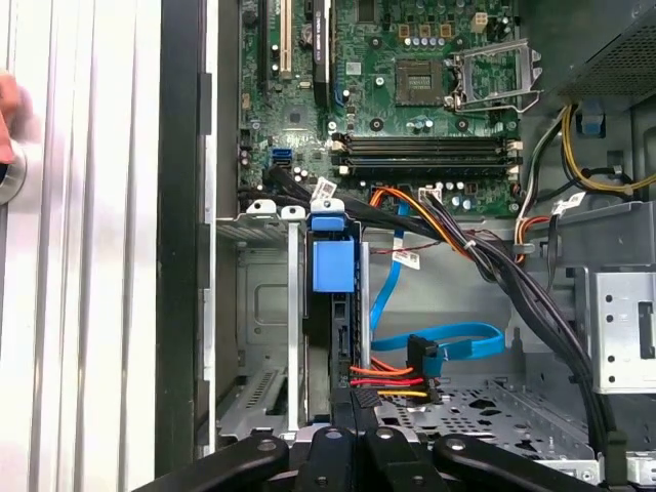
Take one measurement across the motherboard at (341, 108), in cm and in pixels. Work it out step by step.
Real size ≈ 23.7 cm
Edges: (241, 108), (515, 108)
Size in the image = 515 − 241 = 274 px
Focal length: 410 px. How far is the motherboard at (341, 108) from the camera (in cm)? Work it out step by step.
Depth = focal length × real size ÷ size in the image = 410 × 23.7 ÷ 274 = 35.5 cm
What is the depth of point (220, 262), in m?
0.306
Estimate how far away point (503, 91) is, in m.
0.352
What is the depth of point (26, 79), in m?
0.379
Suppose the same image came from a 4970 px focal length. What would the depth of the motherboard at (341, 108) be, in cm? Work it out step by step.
Depth = focal length × real size ÷ size in the image = 4970 × 23.7 ÷ 274 = 429.9 cm
